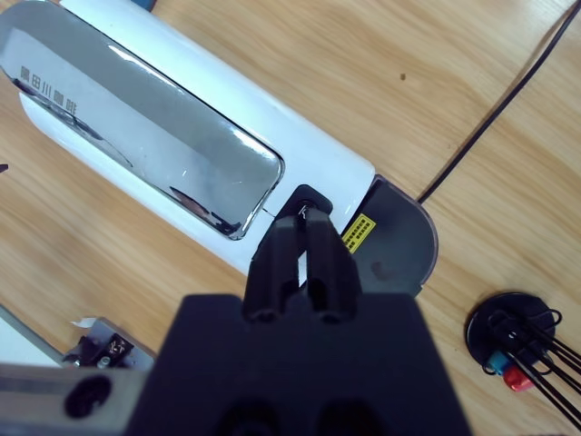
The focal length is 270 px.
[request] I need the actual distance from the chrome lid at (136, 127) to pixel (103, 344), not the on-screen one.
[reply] Roughly 39.6cm.
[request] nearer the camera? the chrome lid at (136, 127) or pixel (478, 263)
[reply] The chrome lid at (136, 127).
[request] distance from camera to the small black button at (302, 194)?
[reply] Roughly 13.1cm.
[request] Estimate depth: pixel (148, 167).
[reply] Roughly 13.8cm.
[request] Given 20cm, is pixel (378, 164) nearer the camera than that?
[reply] No.
